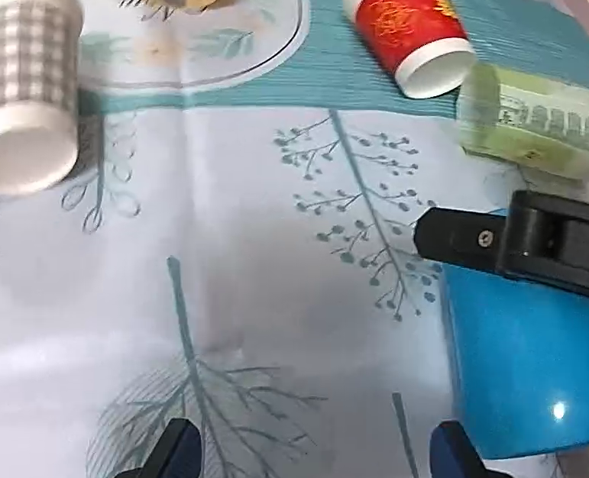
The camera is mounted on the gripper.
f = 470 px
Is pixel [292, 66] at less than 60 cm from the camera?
Yes

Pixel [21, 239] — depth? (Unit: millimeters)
~193 mm

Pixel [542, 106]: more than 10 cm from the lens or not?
Yes

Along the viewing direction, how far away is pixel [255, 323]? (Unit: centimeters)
~20 cm

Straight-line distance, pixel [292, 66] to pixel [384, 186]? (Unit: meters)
~0.10 m

